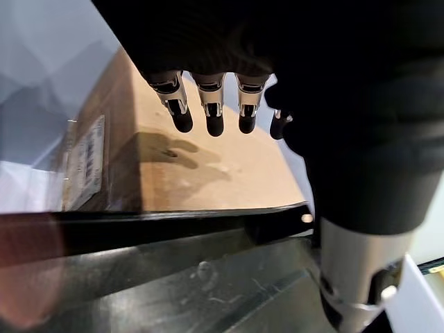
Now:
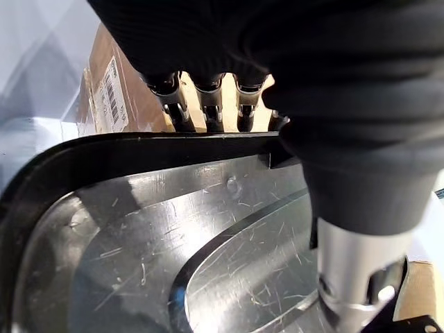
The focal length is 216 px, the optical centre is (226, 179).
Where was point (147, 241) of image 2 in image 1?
out of view
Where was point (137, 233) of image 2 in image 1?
out of view
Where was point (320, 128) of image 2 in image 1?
on the gripper
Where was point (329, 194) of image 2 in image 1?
on the gripper
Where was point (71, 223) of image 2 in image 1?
out of view
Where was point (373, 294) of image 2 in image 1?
on the gripper
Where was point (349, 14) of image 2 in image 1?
on the gripper
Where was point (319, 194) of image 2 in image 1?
on the gripper
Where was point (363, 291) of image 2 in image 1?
on the gripper
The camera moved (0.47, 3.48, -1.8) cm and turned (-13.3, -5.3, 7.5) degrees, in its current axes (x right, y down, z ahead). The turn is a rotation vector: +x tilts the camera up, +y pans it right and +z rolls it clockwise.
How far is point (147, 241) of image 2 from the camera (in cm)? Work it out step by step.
In image 1: out of view, so can't triangulate
Depth by eye ≈ 11.0 cm
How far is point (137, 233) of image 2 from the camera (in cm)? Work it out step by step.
In image 1: out of view, so can't triangulate
Depth by eye ≈ 11.1 cm
